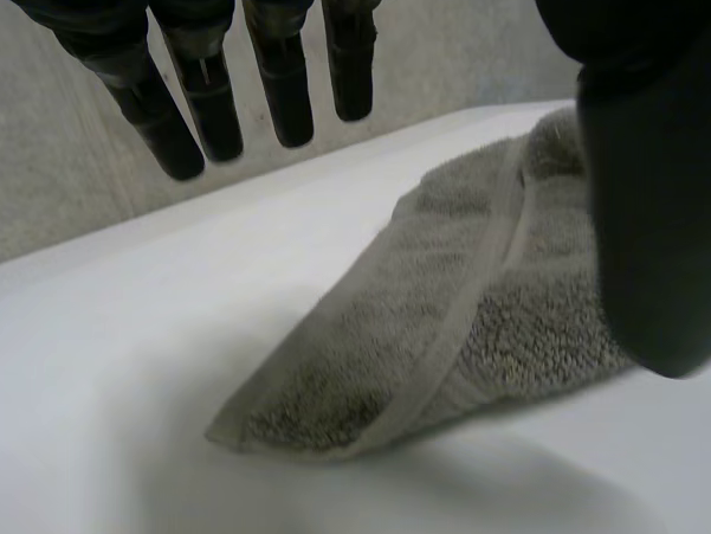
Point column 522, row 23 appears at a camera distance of 97 cm.
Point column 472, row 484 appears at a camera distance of 14 cm.
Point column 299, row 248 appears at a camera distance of 35 cm.
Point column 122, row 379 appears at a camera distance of 23 cm.
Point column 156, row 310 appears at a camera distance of 29 cm.
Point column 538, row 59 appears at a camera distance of 103 cm.
